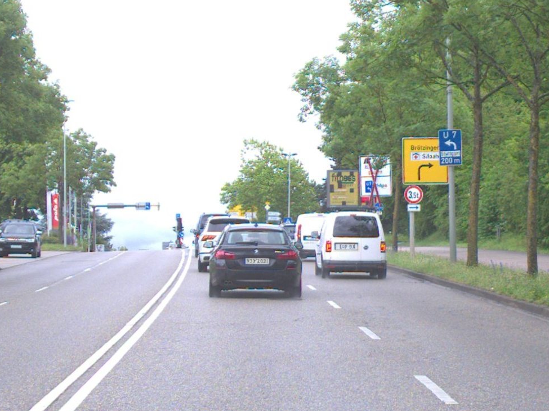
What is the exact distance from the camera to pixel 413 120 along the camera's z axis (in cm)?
6705

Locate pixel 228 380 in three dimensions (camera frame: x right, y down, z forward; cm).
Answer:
(-43, 164, 1820)

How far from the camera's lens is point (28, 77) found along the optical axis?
183 feet

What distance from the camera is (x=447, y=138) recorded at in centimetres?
6265

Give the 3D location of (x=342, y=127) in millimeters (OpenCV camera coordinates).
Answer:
(2678, -3079, 76358)

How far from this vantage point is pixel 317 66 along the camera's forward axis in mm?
78595

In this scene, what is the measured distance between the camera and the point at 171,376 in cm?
1874

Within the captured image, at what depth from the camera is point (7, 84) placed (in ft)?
193

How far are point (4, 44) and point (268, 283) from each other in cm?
1519

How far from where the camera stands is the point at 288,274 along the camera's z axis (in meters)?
37.1

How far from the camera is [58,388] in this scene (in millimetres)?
17375

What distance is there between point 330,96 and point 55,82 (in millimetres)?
22593

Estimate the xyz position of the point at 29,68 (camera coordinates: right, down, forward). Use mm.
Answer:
(-6270, -3476, 49566)

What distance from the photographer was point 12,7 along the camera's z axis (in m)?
46.1
